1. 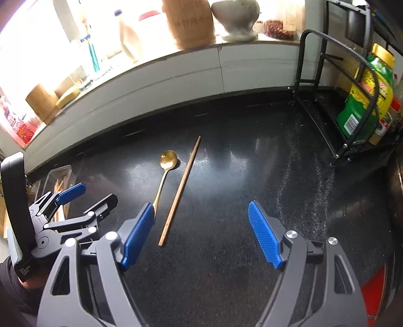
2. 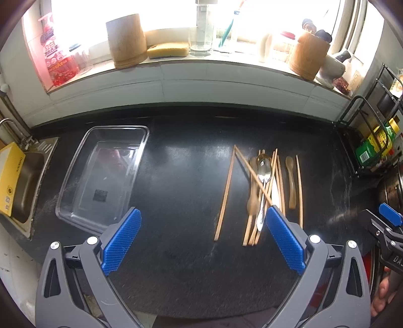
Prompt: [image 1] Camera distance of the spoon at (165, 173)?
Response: 313 millimeters

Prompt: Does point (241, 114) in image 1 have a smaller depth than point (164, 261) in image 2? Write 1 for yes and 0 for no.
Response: 0

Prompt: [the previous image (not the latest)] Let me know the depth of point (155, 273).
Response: 212 millimeters

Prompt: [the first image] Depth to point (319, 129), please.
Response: 261 millimeters

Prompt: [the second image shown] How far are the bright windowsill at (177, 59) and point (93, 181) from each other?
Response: 364 millimeters

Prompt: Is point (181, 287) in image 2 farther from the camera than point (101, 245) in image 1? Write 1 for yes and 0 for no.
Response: 1

